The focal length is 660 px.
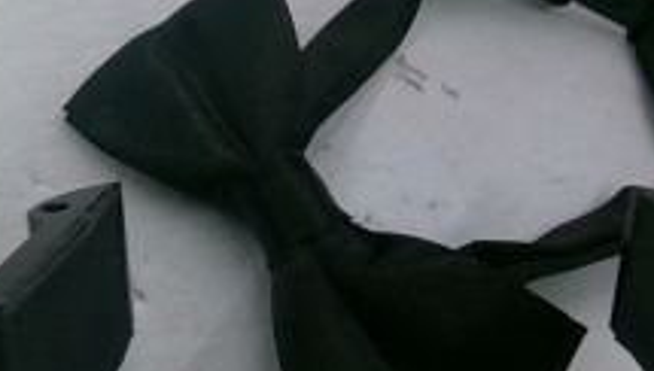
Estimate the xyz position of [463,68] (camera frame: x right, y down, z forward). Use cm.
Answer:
(3.1, -2.6, 14.9)

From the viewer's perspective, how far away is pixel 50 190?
0.389 ft

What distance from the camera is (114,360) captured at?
0.087m

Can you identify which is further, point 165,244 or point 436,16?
point 436,16

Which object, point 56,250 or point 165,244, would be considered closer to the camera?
point 56,250

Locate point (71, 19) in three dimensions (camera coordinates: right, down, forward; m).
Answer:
(-0.052, -0.034, 0.132)

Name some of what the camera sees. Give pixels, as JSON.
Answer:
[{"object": "bow tie", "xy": [333, 284]}]

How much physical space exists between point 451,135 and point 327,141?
0.028m

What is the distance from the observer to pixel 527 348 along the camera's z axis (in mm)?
84

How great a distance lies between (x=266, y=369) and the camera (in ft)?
0.378

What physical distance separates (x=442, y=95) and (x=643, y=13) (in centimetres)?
5.3

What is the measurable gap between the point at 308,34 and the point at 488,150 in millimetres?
46

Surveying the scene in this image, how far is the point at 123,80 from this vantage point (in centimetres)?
12.0

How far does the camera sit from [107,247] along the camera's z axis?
0.285 ft

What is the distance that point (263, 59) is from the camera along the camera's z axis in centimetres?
10.3

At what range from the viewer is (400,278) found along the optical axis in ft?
0.291
